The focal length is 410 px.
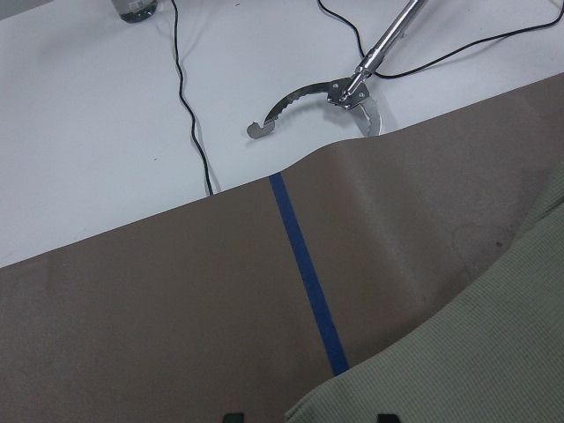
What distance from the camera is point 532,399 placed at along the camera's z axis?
213 millimetres

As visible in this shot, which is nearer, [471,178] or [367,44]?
[471,178]

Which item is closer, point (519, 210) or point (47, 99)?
point (519, 210)

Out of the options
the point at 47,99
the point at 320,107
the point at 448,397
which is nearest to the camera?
the point at 448,397

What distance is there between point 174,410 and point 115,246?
135 millimetres

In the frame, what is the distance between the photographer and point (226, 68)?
0.582 meters

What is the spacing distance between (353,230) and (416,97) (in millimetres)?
269

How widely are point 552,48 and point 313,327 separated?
46.3cm

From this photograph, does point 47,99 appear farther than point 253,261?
Yes

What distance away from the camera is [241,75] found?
56.8 centimetres

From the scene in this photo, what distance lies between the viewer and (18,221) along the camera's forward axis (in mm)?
502

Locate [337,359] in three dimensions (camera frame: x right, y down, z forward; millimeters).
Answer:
(33, 87, 243)

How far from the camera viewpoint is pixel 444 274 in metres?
0.258

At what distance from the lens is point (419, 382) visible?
0.227 metres

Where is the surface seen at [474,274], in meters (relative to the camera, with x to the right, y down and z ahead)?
(0.119, 0.038, 0.254)

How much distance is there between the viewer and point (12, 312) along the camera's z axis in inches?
12.13

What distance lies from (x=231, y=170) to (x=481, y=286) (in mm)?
305

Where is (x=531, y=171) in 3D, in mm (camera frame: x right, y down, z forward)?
(173, -29, 284)

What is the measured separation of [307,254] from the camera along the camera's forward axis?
0.284 metres

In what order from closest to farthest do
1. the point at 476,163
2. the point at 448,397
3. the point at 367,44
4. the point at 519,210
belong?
the point at 448,397 → the point at 519,210 → the point at 476,163 → the point at 367,44

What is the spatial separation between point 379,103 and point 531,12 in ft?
0.795

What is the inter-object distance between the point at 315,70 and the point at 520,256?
0.375 m

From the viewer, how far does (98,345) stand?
28.0cm
